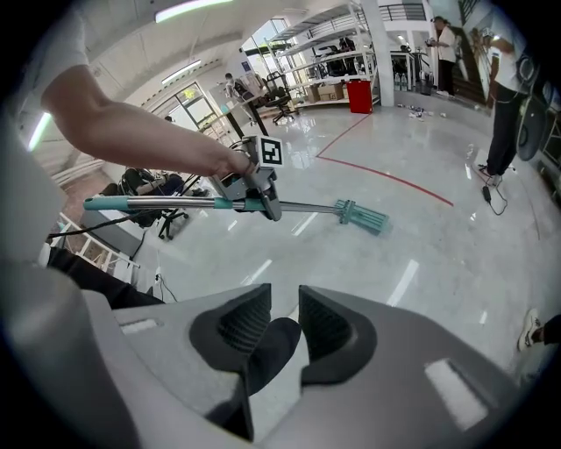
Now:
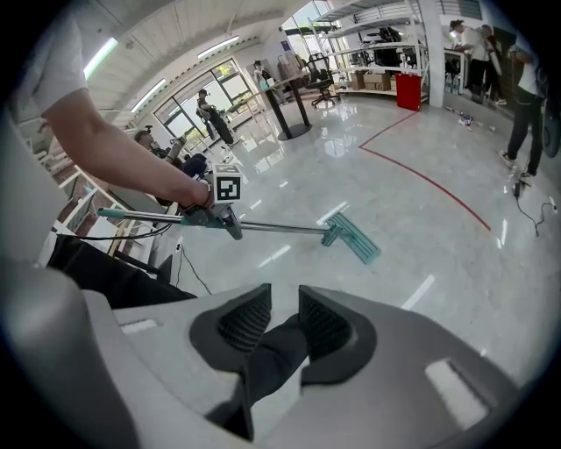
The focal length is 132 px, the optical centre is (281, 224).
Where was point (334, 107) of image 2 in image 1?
[294, 122]
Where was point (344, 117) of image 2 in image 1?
[305, 130]
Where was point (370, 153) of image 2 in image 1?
[327, 160]
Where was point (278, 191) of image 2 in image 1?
hidden
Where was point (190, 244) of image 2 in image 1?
[169, 272]
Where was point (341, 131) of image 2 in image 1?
[304, 143]
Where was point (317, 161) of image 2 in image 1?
[281, 175]
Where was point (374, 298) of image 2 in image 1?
[351, 292]
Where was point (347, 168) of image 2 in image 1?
[309, 177]
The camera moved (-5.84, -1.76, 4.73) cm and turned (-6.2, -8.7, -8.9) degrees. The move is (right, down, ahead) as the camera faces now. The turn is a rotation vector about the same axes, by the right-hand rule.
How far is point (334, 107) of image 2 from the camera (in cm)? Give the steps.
Match in image 1: (294, 122)
Lens distortion: too large to triangulate
Depth ≈ 170.3 cm
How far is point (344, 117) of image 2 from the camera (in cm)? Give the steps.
Match in image 1: (305, 130)
Lens distortion: too large to triangulate
Depth ≈ 138.4 cm
